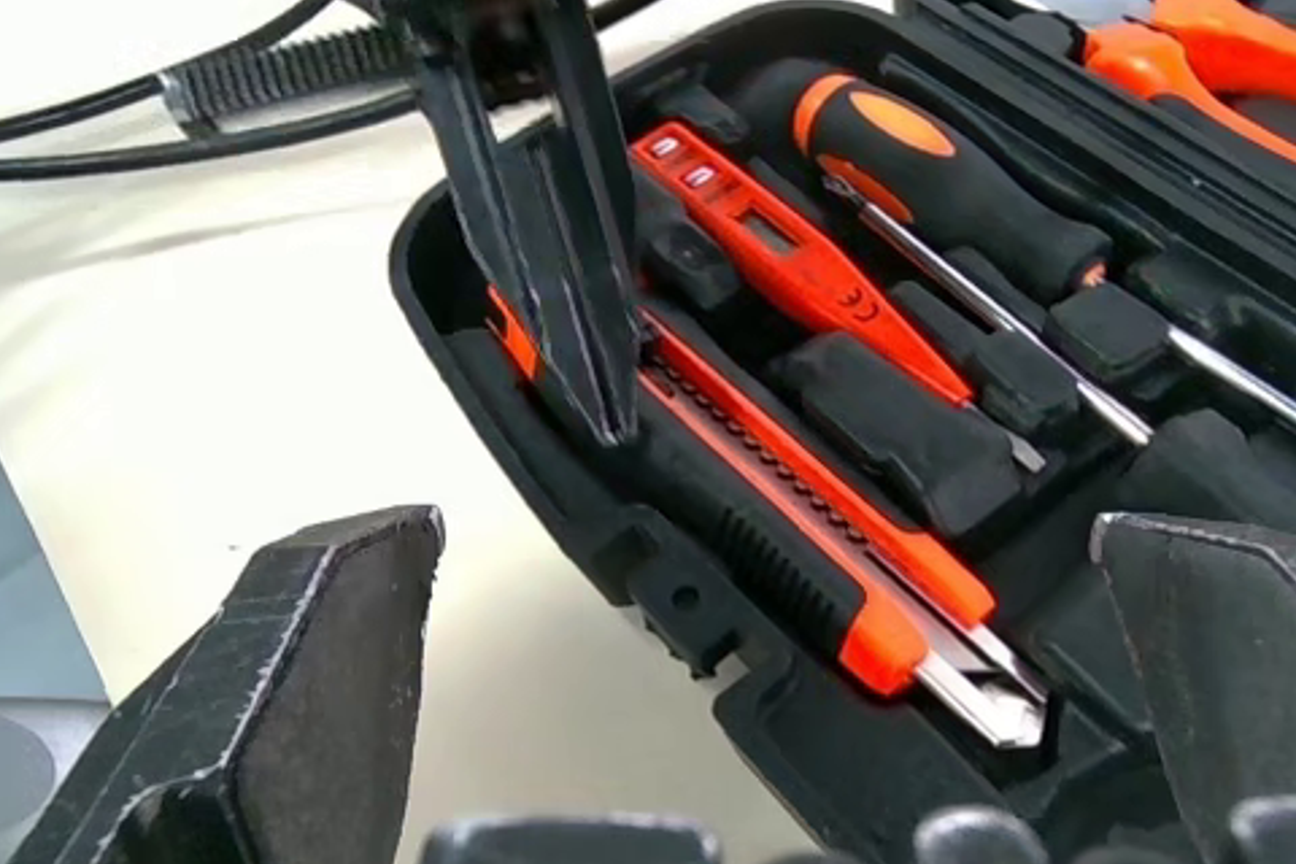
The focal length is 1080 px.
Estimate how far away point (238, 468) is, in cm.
23.1
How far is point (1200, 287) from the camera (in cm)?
20.9
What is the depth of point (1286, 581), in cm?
7.1
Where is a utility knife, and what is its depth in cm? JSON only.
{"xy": [805, 517], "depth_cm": 18.8}
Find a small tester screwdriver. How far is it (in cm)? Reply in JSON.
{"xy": [778, 257], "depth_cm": 22.5}
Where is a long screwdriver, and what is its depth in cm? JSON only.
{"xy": [984, 206], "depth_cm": 22.6}
